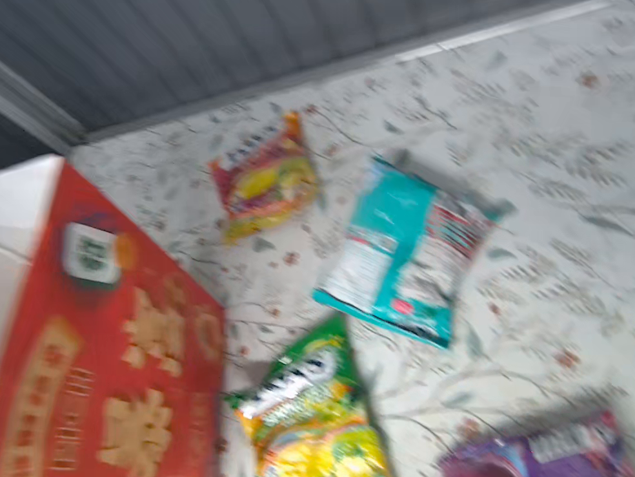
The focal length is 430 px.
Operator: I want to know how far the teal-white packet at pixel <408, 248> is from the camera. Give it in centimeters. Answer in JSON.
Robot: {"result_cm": 39.6}
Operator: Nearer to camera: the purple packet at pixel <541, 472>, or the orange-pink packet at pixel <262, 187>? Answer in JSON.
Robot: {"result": "purple packet"}
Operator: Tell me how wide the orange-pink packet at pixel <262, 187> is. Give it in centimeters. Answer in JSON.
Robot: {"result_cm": 11.9}
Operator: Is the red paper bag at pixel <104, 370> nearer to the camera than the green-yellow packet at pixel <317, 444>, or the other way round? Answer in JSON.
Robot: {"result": "red paper bag"}
